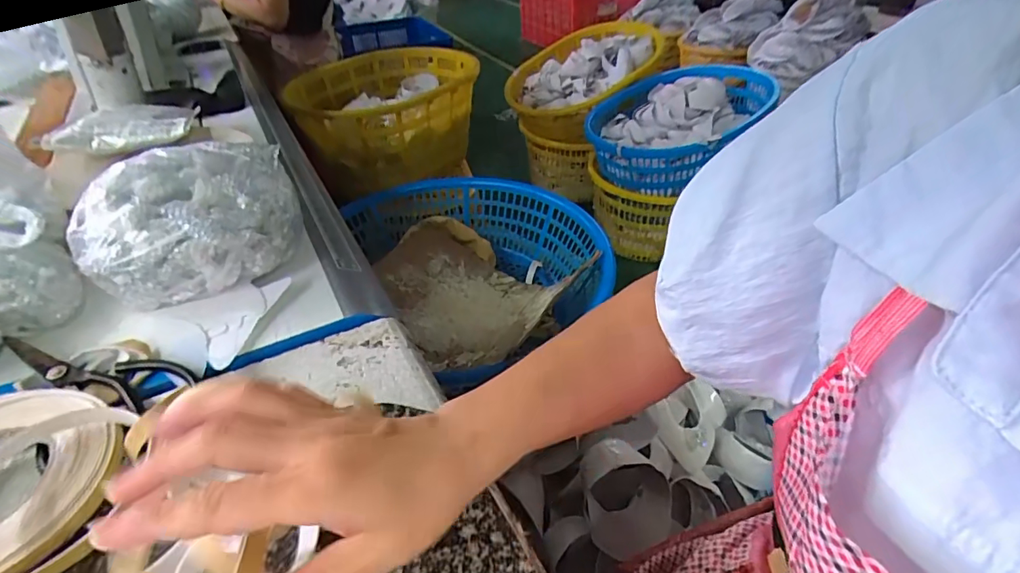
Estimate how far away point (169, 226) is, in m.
0.424
